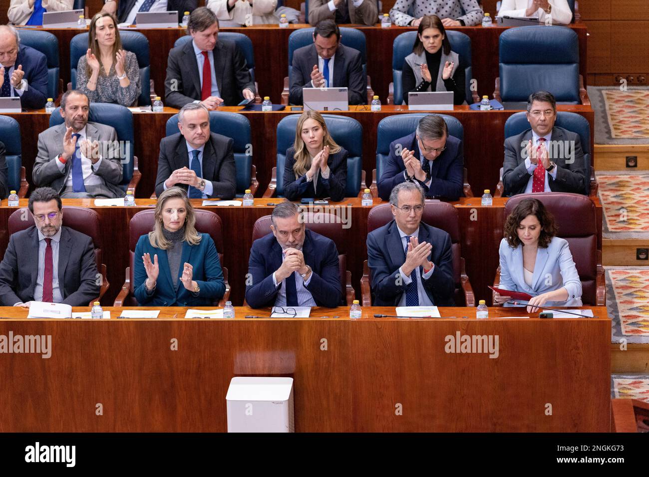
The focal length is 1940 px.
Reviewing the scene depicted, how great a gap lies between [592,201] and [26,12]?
16.6 feet

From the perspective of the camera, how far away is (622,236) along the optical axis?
928 cm

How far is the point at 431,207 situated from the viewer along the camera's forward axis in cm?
780

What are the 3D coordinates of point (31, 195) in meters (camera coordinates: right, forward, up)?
(-1.16, 7.72, 0.17)

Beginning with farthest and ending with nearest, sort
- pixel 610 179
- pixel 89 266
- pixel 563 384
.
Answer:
pixel 610 179
pixel 89 266
pixel 563 384

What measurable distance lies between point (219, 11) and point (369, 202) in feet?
11.4

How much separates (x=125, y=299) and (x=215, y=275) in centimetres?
51

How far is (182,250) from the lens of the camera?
7.60 m

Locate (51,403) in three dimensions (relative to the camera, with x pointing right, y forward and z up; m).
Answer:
(-0.92, 6.53, -0.56)

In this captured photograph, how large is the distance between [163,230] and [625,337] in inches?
76.8

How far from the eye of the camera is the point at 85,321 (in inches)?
255

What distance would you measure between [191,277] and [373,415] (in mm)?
1164

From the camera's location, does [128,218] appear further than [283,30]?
No

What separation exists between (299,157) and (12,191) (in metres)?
1.26

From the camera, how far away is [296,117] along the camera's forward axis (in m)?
9.09

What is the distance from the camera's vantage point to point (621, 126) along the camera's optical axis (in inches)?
443

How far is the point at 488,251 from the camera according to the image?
8219 mm

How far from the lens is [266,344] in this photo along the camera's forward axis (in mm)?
6469

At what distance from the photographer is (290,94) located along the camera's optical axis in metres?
10.4

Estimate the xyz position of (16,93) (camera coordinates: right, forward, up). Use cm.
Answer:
(-160, 1012, 76)

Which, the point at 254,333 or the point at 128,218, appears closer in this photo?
the point at 254,333

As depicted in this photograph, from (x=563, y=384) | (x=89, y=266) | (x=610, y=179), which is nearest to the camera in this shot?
(x=563, y=384)
